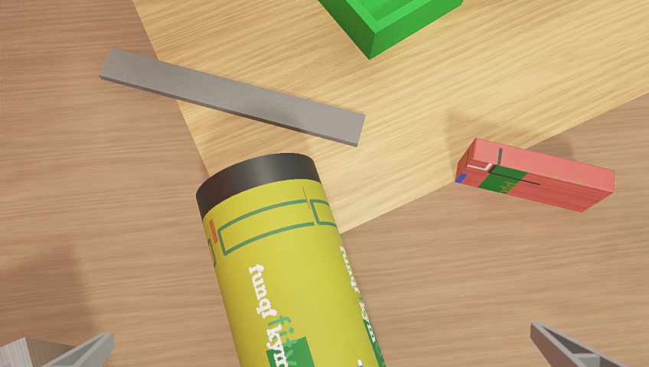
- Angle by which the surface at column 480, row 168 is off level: 90 deg
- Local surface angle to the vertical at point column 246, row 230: 69 deg
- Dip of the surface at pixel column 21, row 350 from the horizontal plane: 0 deg
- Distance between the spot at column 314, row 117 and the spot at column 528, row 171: 13 cm
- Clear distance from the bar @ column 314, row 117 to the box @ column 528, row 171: 6 cm
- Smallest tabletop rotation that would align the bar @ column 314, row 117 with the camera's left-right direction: 15 deg
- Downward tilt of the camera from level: 69 deg
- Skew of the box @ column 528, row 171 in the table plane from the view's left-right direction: 14 deg
